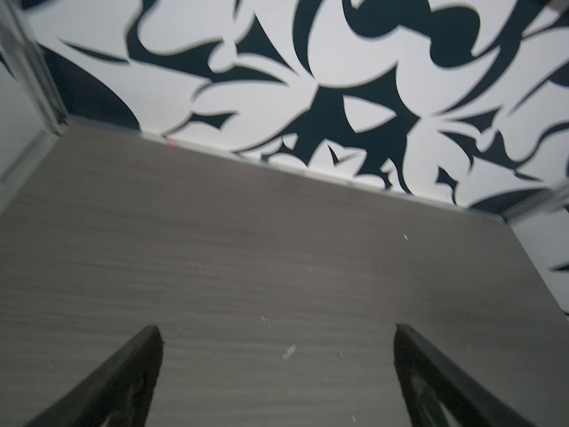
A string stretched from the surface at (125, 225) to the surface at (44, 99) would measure 29 cm.
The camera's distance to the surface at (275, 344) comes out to 35 cm.
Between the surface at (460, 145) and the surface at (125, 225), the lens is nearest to the surface at (125, 225).
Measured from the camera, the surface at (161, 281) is 34 cm away.
